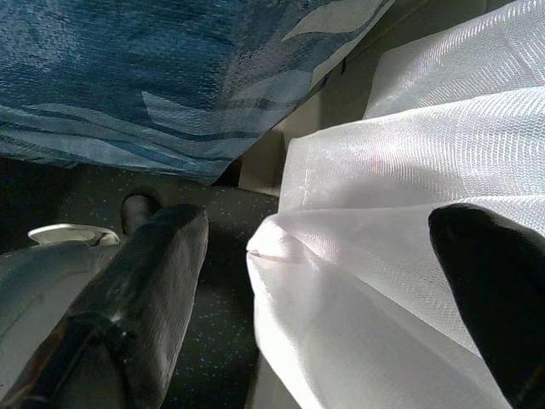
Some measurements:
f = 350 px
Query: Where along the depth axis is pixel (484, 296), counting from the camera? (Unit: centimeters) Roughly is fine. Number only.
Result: 8
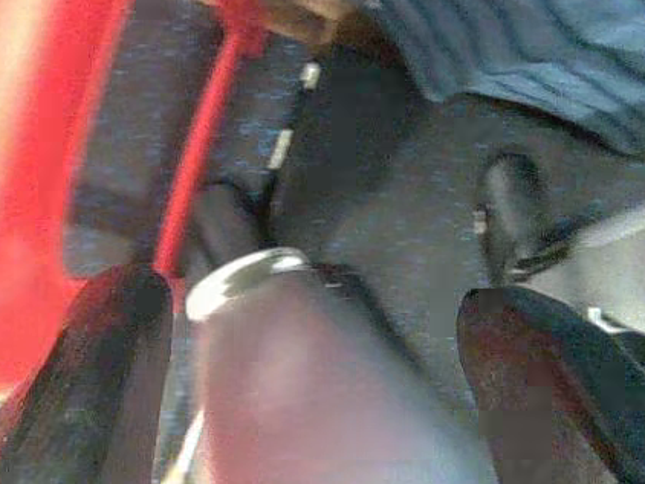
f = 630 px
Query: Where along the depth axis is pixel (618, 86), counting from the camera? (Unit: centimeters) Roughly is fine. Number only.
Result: 47
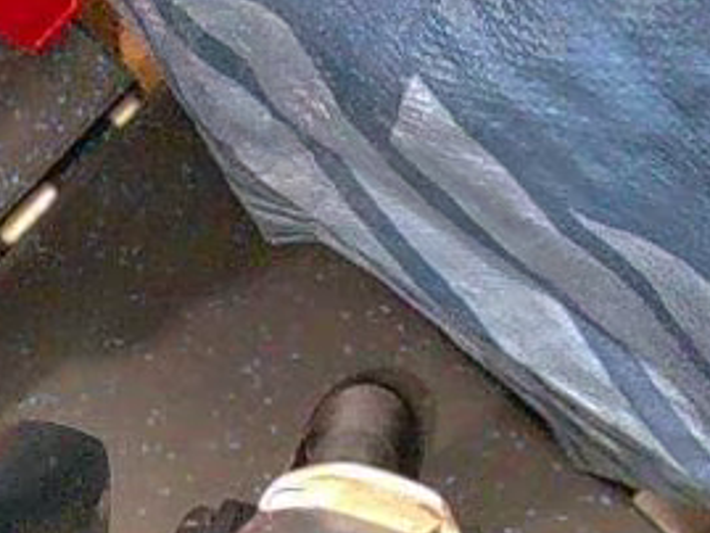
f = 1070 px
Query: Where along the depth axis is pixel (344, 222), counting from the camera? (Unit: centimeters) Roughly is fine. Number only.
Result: 36
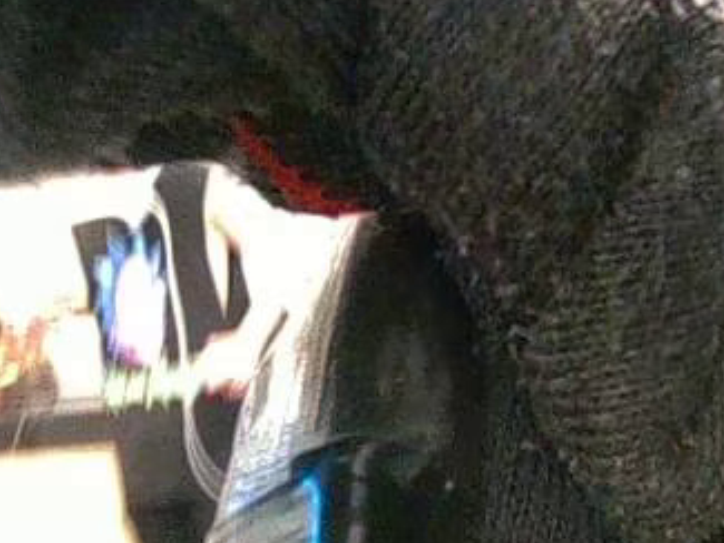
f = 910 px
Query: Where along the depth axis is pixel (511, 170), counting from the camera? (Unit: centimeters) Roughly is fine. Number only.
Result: 6
